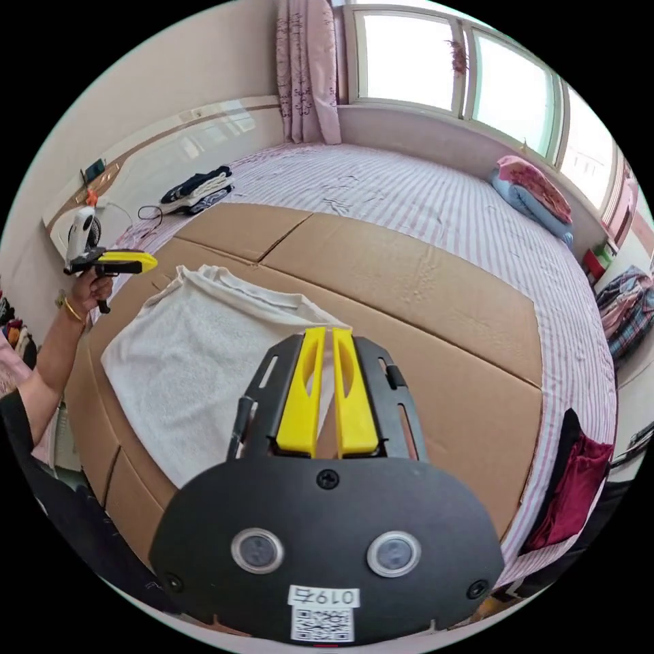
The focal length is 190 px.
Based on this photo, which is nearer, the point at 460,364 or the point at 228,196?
the point at 460,364

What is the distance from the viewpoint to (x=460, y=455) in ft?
1.088

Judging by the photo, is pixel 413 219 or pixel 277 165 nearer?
pixel 413 219

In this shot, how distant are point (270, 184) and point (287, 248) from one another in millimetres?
909

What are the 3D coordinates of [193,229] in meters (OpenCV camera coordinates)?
(-0.813, -0.620, 0.885)

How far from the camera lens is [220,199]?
1038 mm

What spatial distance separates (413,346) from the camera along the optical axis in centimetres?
47.6

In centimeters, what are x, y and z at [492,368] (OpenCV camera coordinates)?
(47.1, 10.2, 42.4)

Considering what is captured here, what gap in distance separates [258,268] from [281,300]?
0.196m

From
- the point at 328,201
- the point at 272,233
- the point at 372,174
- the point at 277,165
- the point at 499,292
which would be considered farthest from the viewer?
the point at 277,165

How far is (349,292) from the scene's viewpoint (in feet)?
1.862

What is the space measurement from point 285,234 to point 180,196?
3.391 ft

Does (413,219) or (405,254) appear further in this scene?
(413,219)

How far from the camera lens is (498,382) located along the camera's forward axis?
405 mm

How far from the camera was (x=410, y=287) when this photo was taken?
56.5 cm

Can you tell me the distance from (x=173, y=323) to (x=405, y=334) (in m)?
0.745

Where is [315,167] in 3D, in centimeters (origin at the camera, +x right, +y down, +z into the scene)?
(-11.0, -136.5, 124.0)

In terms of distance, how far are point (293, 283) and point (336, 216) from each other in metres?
0.426

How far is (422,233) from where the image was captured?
74.5 cm

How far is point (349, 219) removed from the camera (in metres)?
0.752

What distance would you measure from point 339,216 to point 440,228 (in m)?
0.497

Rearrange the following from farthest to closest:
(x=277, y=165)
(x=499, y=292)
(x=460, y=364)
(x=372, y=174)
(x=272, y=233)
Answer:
1. (x=277, y=165)
2. (x=372, y=174)
3. (x=272, y=233)
4. (x=499, y=292)
5. (x=460, y=364)

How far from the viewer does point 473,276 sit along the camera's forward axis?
58.1 cm
